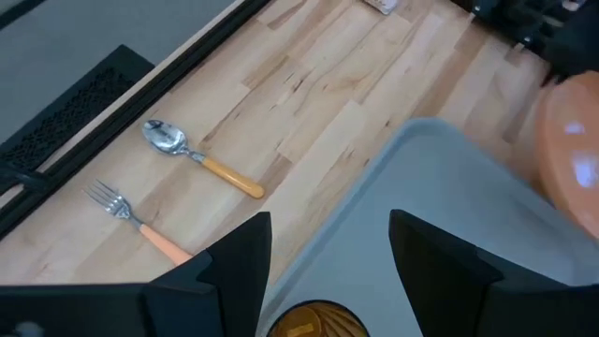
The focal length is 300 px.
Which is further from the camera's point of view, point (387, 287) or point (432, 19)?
point (432, 19)

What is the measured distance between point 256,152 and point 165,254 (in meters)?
0.186

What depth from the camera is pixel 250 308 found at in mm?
79

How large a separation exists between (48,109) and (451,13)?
3.040 feet

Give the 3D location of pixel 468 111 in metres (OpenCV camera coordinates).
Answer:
(0.287, -0.104, 0.522)

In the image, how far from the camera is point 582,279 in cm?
43.8

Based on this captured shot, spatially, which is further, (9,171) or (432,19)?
(432,19)

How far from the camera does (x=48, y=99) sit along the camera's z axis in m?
1.331

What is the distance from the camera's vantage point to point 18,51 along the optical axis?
4.605 feet

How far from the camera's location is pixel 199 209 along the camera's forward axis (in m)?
0.418

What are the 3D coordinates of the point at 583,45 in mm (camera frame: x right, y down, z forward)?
(287, -129, 308)

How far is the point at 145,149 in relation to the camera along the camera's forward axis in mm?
436

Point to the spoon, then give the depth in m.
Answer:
[202,160], 0.434 m

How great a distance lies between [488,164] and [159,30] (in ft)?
5.347

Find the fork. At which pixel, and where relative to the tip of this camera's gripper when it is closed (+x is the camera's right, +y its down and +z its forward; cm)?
(136,220), offset (-23.2, 4.6, 29.2)

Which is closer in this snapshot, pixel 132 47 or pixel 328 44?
pixel 328 44

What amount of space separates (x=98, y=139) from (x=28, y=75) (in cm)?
140.5

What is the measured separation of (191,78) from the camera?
1.581ft

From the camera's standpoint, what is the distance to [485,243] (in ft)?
1.464
